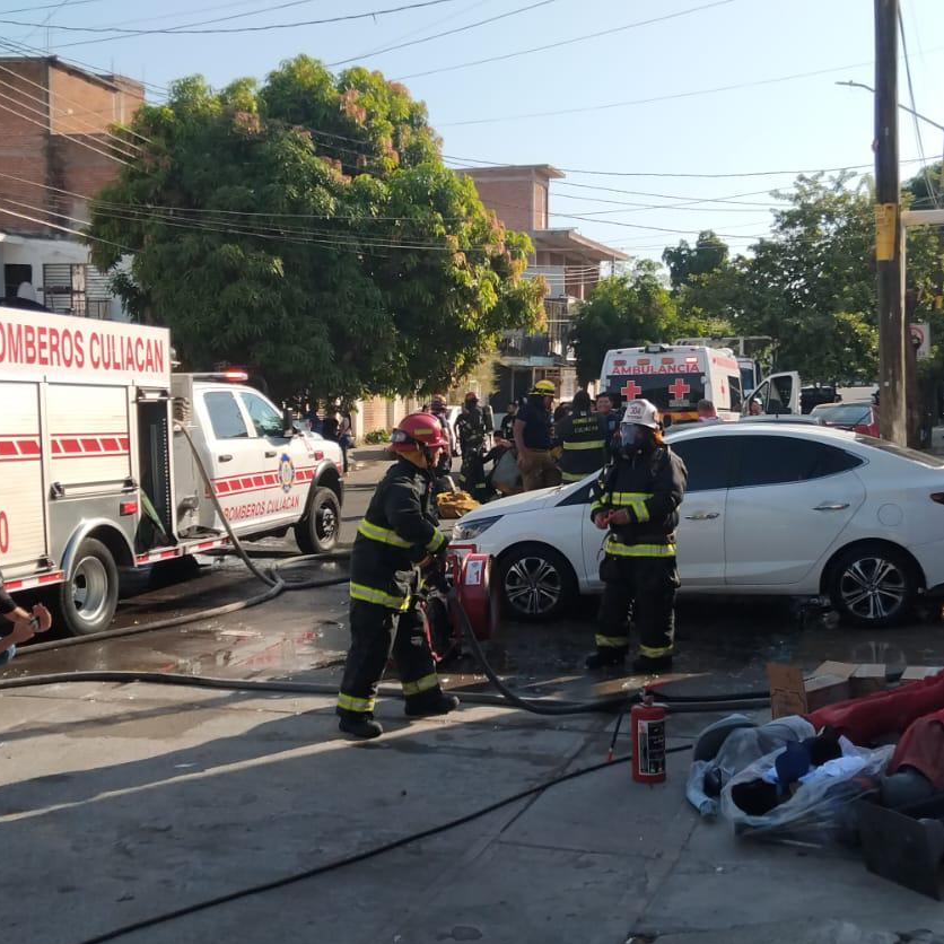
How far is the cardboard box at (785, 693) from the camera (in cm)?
673.0
